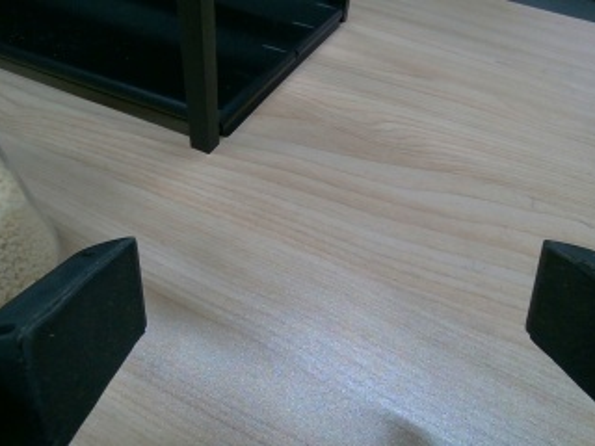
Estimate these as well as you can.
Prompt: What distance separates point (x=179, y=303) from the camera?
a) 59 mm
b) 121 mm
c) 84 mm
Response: b)

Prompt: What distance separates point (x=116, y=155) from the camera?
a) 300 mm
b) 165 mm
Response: b)

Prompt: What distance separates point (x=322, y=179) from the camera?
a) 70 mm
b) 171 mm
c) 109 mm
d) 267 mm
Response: b)

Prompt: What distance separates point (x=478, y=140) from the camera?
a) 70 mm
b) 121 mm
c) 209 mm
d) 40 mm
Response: c)

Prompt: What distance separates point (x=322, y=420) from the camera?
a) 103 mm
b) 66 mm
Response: a)

